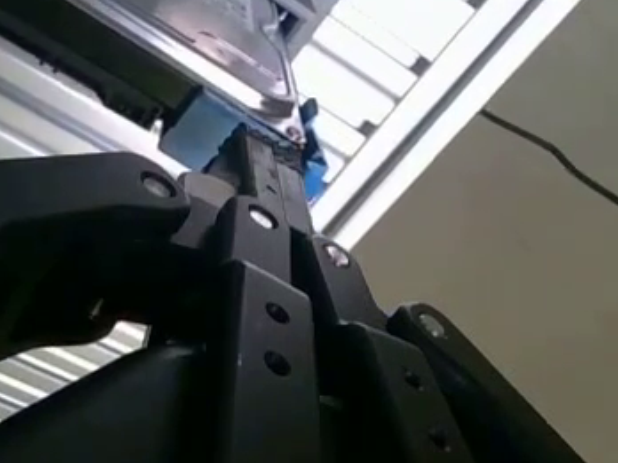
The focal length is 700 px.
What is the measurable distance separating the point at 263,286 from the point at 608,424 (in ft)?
5.82

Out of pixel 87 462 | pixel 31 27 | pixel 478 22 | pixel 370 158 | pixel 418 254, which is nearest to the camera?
pixel 87 462

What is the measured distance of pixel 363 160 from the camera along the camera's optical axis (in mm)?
366

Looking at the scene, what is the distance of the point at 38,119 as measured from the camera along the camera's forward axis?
332 millimetres

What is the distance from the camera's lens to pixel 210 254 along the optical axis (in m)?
0.11

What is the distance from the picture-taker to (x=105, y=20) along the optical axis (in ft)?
0.52

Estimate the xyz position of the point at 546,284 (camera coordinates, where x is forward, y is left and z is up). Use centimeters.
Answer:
(138.5, -44.6, -10.0)

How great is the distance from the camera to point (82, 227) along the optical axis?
91 millimetres

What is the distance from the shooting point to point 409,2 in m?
0.32

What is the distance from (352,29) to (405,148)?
71 millimetres

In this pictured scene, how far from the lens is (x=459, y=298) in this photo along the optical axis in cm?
139.0

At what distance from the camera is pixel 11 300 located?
0.09 meters

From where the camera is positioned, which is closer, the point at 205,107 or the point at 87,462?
the point at 87,462

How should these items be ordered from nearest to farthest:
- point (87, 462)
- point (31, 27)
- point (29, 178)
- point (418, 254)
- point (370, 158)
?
1. point (87, 462)
2. point (29, 178)
3. point (31, 27)
4. point (370, 158)
5. point (418, 254)

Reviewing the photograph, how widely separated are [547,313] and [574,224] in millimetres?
205

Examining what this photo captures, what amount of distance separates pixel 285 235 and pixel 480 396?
0.04 meters

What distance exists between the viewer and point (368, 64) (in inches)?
13.23

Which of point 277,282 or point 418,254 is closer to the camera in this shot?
point 277,282

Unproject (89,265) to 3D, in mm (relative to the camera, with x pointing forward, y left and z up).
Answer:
(95, 31, -5)

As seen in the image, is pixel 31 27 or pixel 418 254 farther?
pixel 418 254

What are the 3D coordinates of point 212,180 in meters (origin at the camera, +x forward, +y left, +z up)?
(0.130, 0.018, 0.010)

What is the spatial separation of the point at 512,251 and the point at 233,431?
1307 millimetres
